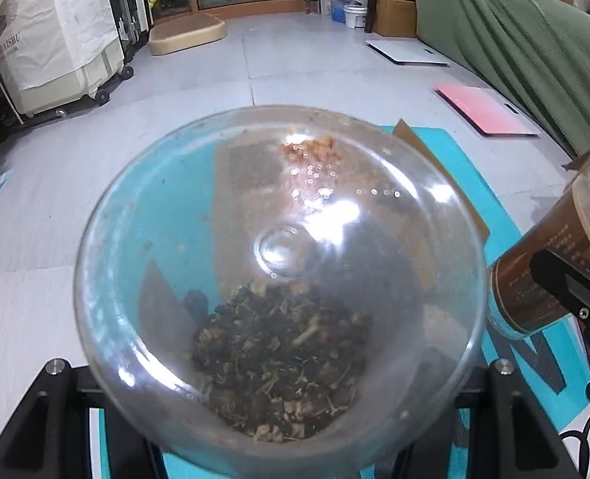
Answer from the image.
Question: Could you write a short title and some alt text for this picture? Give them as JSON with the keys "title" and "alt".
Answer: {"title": "Dried Leaves Up Close", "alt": "A clear rounded container with dark dried plant pieces inside, seen close up between two black gripper fingers, with a turquoise mat and a pale floor behind it."}

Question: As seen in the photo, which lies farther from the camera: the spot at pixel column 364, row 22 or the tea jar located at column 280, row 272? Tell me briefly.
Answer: Probably the spot at pixel column 364, row 22.

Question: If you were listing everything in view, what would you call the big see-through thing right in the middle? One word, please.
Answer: Jar

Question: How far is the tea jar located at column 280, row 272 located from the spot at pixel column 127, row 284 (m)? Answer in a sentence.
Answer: It comes to 0.038 m.

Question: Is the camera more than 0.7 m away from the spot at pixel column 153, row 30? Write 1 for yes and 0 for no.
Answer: 1

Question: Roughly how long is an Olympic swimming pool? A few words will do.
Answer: 50 metres long

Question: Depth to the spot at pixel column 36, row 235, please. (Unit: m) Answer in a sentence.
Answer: That's 0.422 m.

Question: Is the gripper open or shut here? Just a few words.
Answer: Partly open, fingers apart

